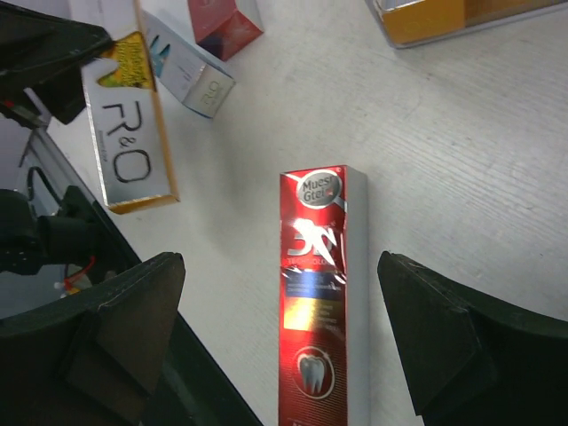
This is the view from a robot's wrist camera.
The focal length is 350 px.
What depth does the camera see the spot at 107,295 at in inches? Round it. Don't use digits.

four inches

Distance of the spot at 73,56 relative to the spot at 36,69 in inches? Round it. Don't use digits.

one inch

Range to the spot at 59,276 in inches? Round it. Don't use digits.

twenty inches

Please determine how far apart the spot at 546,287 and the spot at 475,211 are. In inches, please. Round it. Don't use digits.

two inches

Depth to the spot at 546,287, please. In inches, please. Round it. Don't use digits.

eight inches

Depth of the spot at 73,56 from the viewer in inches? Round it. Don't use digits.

ten inches

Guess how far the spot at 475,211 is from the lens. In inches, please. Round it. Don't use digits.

nine inches

